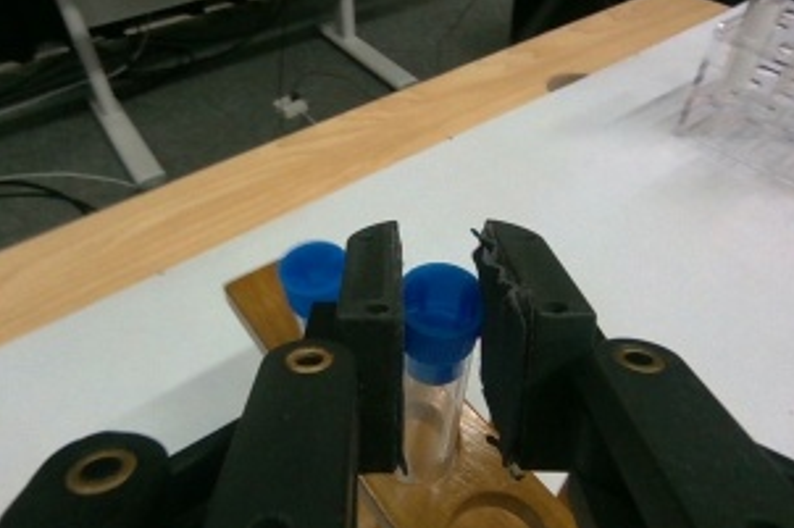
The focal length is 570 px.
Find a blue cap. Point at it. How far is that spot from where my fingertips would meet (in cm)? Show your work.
Where the fingertips would meet: at (435, 290), depth ~ 11.4 cm
Blue cap: at (437, 285), depth ~ 9.5 cm
Forward = object depth - fingertip depth = 9.5 - 11.4 = -1.9 cm
Right of the fingertips ~ -0.1 cm
Down from the fingertips ~ -0.2 cm
Straight-line distance = sqrt(forward**2 + right**2 + down**2) = sqrt((-1.9)**2 + (-0.1)**2 + (-0.2)**2) = 1.9 cm
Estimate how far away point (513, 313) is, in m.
0.079
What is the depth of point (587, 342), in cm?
7.5
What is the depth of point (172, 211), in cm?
36.3
